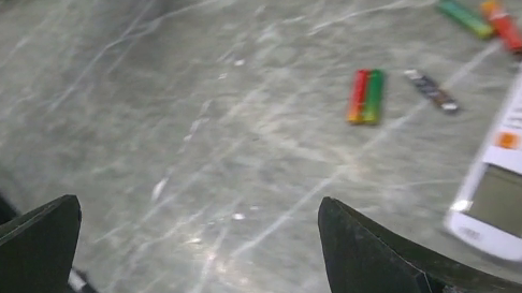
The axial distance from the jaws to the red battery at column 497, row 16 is 18.2cm.
